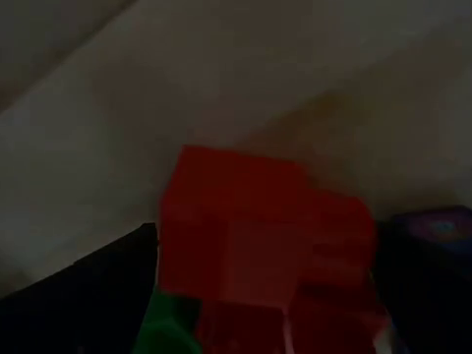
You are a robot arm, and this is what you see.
Tell me the horizontal and vertical moves to align the end effector with the green block at (165,329). -> Left: 34 millimetres; down: 28 millimetres
How far the fingers are from the red block at (263,236)? -> ~29 millimetres
